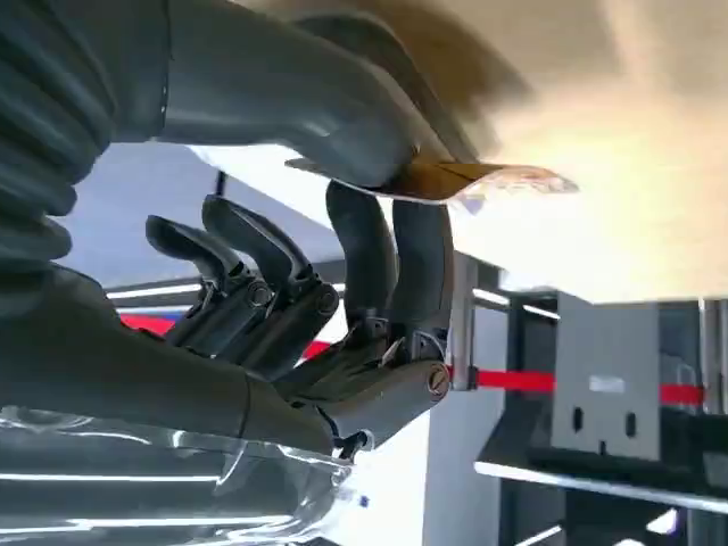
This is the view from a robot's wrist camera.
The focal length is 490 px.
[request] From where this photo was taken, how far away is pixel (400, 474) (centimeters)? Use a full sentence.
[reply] The camera is separated from pixel (400, 474) by 294.3 cm.
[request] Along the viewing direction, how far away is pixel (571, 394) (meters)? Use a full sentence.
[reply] The distance between the lens and pixel (571, 394) is 0.976 m.
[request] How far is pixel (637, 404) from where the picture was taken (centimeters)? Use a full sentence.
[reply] From the lens, pixel (637, 404) is about 90.5 cm away.
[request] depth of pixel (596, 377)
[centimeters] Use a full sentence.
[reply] The camera sees pixel (596, 377) at a depth of 95.8 cm.
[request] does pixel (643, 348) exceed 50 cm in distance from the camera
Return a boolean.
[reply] true
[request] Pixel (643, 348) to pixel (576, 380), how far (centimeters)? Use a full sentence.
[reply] distance from pixel (643, 348) to pixel (576, 380) is roughly 14.5 cm
